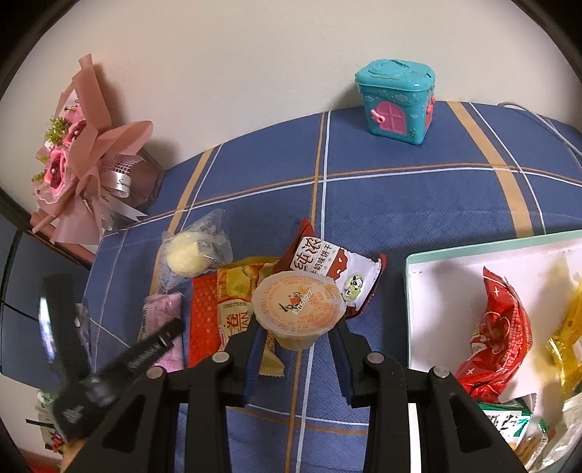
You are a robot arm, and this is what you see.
**The spot at pixel [467, 330] is how far from the camera, in cm?**
12.1

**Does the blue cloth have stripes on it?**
Yes, it has stripes.

**The spot at pixel [243, 353]: more than 20 cm from the lens or not? Write 1 for yes and 0 for no.**
0

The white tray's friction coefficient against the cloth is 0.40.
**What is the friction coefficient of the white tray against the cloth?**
The friction coefficient is 0.40.

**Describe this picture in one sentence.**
A black gripper holds a small translucent cup with an orange lid above a blue striped cloth scattered with snack packets, with a white tray of more packets on the right and a wrapped bouquet and a teal box at the back.

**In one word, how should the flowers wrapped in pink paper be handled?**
Gently

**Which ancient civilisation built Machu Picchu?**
The Inca civilisation built Machu Picchu.

**closer one? the jelly cup @ [298, 309] / the spot at pixel [237, 270]**
jelly cup @ [298, 309]

